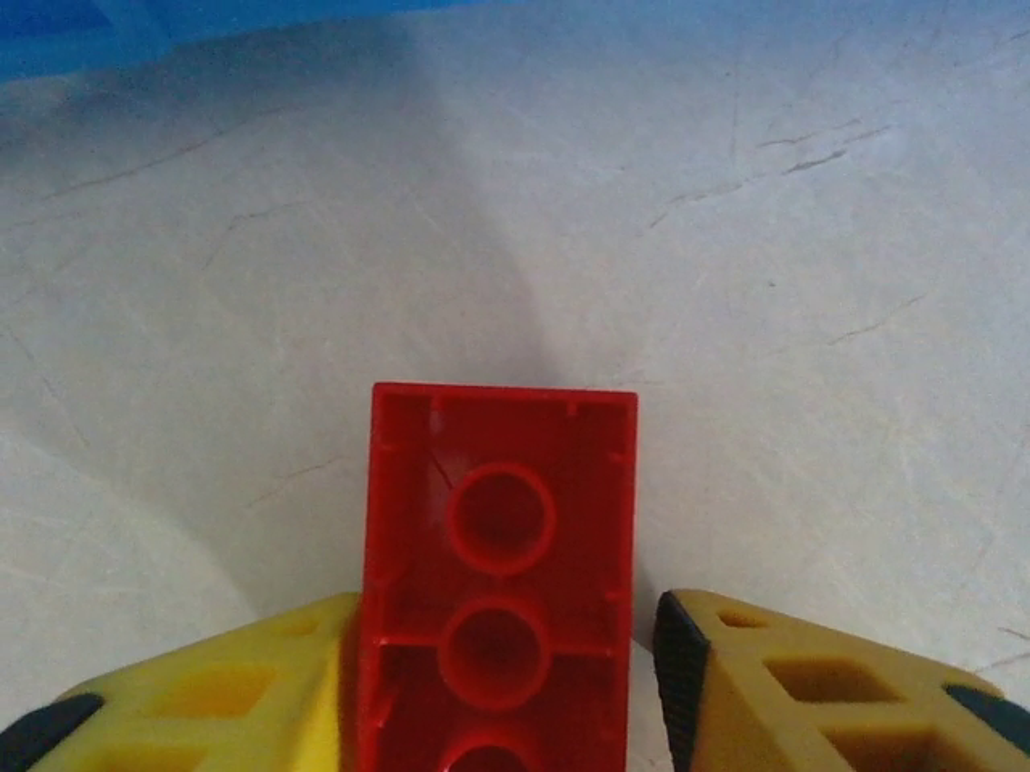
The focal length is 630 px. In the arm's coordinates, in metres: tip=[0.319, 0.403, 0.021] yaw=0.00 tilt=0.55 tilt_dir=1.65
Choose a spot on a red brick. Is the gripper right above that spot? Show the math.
Red brick: at (496, 483)
Where the gripper would land: (517, 626)
Error right in the picture ≈ -0.002 m
Error up in the picture ≈ 0.022 m
Picture right, in the arm's axes = (cos(yaw), sin(yaw)) = (cos(0.00), sin(0.00)) = (1.000, 0.000)
Picture up, in the arm's axes = (-sin(yaw), cos(yaw)) = (0.000, 1.000)
Move = error right · picture right + error up · picture up = -0.002 · (1.000, 0.000) + 0.022 · (0.000, 1.000) = (-0.002, 0.022) m
Goal = tip + move = (0.319, 0.403) + (-0.002, 0.022) = (0.317, 0.425) m
Distance to move = √((-0.002)² + 0.022²) = 0.022 m
Lined up (within 0.02 m)? 0.022 ≥ 0.02, so no
